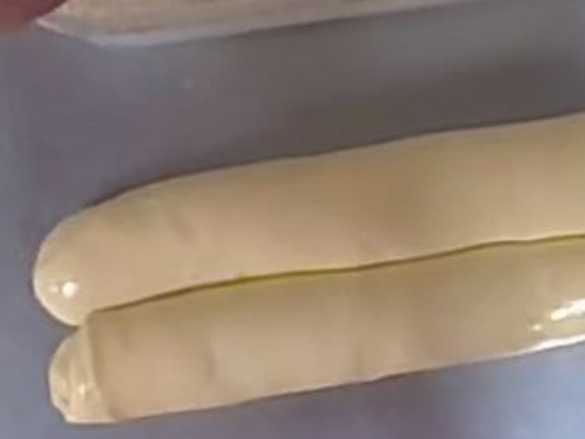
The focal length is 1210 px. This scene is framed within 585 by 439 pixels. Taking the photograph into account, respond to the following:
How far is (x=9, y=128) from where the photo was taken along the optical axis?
1.981ft

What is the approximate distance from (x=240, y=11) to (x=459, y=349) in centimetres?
18.3

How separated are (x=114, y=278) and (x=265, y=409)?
10.4 cm

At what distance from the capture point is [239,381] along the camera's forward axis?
55.5 cm

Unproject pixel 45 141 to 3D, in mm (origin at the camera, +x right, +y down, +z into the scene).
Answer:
(-122, -39, 605)

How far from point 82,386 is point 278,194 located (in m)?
0.127

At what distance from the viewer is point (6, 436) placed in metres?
0.612

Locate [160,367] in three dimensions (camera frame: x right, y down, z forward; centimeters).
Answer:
(-6.0, 6.7, 54.9)

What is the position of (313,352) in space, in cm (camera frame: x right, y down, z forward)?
(1.0, 6.1, 55.5)

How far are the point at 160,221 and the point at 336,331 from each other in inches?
3.76

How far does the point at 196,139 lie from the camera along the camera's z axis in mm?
630

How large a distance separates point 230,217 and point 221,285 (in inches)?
1.24

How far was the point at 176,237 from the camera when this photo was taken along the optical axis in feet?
1.833

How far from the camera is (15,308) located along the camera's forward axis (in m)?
0.616

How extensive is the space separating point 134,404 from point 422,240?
0.152 m

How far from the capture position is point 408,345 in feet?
1.833

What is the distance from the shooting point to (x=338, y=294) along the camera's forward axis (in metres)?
0.551

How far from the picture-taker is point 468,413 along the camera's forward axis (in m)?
0.593
